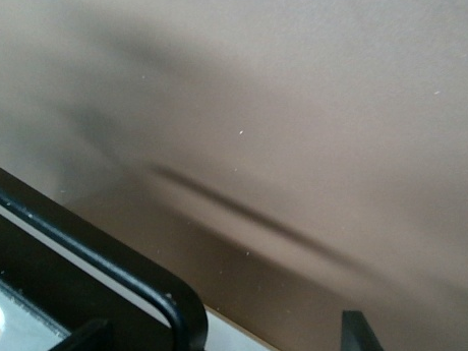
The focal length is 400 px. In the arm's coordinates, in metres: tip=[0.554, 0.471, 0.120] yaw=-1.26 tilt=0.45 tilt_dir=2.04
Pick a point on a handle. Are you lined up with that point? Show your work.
Handle: at (166, 291)
Going straight down, the gripper lands at: (312, 233)
Gap right in the image ≈ -0.016 m
Gap up in the image ≈ 0.019 m, after correcting for the viewing angle (in raw pixels, the point is below the landing spot)
Image right, in the arm's axes = (cos(yaw), sin(yaw)) = (cos(-1.26), sin(-1.26)) = (0.306, -0.952)
Image up, in the arm's axes = (-sin(yaw), cos(yaw)) = (0.952, 0.306)
Move = gap right * image right + gap up * image up = -0.016 * (0.306, -0.952) + 0.019 * (0.952, 0.306) = (0.013, 0.021) m
New position = tip + move = (0.554, 0.471) + (0.013, 0.021) = (0.567, 0.492) m
Length of the move = sqrt(0.013^2 + 0.021^2) = 0.025 m
Lined up (within 0.02 m)? 0.025 >= 0.02, so no
